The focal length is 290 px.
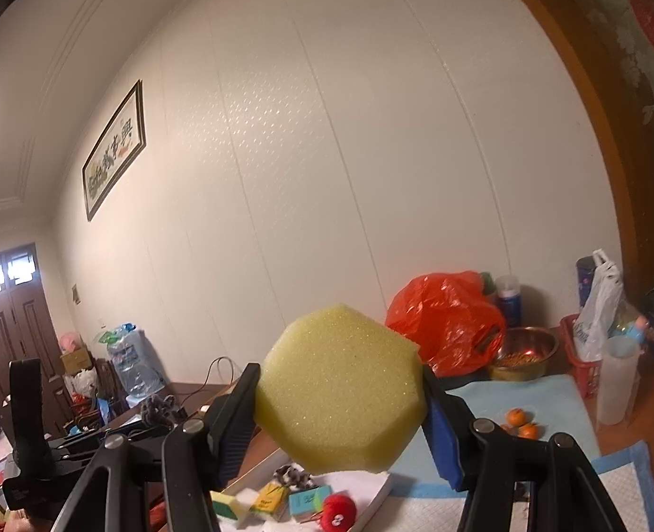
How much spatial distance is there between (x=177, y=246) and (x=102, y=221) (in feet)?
3.349

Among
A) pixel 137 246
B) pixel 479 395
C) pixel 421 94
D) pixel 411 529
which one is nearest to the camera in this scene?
pixel 411 529

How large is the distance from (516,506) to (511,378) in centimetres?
29.6

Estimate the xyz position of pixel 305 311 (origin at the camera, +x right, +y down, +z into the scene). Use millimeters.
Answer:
(-74, 159, 1008)

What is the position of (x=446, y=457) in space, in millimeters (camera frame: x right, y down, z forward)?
(31, 49, 59)

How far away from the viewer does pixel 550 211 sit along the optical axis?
0.617m

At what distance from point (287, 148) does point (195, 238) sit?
0.577 metres

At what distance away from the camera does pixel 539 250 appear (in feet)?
2.131

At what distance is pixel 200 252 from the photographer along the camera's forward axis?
46.69 inches

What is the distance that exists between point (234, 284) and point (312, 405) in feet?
3.634

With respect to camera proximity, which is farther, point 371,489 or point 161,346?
point 161,346

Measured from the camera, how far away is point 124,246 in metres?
1.506

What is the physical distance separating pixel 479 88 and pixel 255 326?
1.147 meters

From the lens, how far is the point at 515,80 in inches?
22.71

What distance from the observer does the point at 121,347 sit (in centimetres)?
139.6

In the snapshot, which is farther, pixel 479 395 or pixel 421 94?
pixel 421 94

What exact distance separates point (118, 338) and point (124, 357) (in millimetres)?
117

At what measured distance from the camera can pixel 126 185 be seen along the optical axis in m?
1.406

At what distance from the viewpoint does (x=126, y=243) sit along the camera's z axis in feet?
4.899

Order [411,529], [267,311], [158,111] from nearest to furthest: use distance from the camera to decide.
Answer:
1. [411,529]
2. [267,311]
3. [158,111]

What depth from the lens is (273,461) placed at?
483 mm

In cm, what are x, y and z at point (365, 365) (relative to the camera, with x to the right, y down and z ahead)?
(1.2, 3.2, 9.0)

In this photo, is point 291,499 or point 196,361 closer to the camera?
point 291,499
